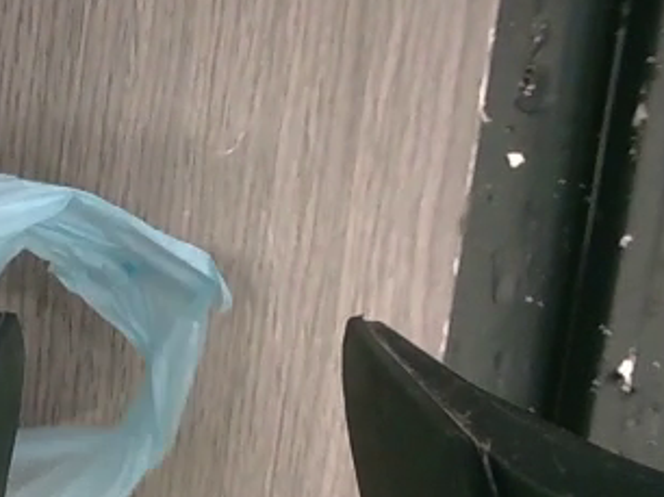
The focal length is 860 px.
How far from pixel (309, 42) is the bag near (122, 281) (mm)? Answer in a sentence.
The bag near (122, 281) and pixel (309, 42) sit about 66 mm from each other.

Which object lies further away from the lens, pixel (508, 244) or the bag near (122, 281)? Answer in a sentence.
Of pixel (508, 244) and the bag near (122, 281), the camera is farther from pixel (508, 244).

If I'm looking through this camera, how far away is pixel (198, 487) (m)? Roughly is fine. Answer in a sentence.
Along the camera's viewing axis, pixel (198, 487) is 0.19 m out.

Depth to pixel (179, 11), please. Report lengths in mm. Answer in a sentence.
The estimated depth of pixel (179, 11) from the camera is 175 mm.

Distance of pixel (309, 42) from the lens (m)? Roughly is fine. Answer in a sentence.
The distance from the camera to pixel (309, 42) is 0.19 m.

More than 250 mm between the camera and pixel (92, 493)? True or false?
false

